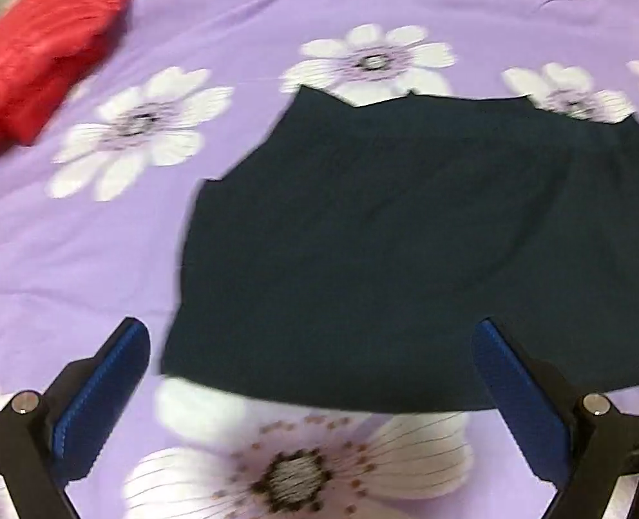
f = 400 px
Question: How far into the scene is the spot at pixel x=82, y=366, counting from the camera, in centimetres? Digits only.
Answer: 8.3

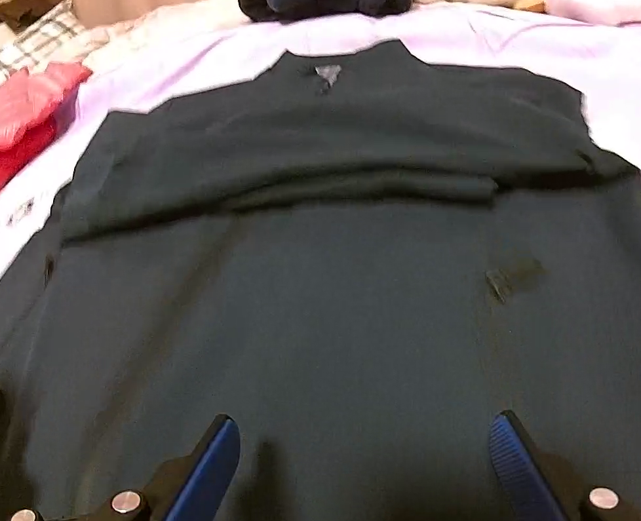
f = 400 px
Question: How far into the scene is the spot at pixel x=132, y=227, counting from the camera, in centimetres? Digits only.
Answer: 29.3

